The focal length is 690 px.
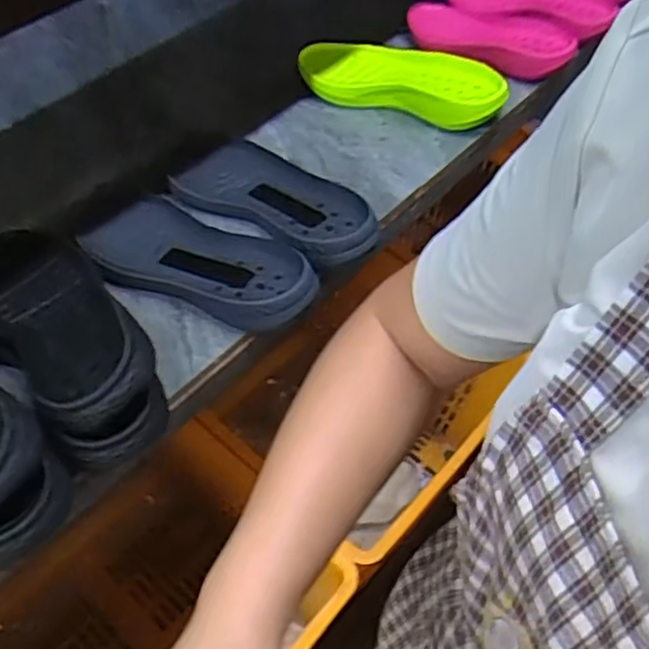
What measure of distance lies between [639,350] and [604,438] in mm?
33

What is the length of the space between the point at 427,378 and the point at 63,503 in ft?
0.961

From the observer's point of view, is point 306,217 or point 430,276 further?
point 306,217

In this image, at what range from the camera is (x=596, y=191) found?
0.258 metres

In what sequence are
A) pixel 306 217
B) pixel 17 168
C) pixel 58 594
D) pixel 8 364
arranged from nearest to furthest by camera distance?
pixel 8 364 < pixel 306 217 < pixel 17 168 < pixel 58 594

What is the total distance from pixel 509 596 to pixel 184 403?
0.370 metres

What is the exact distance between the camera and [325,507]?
0.362m

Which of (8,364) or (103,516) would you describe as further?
(103,516)

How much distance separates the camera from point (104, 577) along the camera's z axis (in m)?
1.338

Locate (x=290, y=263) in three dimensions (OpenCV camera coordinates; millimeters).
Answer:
(-32, -56, 645)

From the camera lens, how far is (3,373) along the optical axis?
627 millimetres

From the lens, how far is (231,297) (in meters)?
0.626

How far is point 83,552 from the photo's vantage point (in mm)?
1348

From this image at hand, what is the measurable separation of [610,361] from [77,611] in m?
1.313

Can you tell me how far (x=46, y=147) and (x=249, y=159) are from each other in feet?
1.104

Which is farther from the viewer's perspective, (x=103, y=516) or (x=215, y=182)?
(x=103, y=516)

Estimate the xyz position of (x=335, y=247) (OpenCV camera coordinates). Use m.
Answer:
(0.010, -0.071, 0.642)

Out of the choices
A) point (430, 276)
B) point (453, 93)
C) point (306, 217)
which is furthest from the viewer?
point (453, 93)

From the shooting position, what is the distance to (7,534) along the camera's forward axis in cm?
47.9

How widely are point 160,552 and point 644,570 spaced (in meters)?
1.249

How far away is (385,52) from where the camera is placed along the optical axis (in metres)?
0.877

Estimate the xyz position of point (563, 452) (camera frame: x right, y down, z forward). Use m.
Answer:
(0.088, 0.047, 0.254)

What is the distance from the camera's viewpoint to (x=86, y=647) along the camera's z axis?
47.50 inches
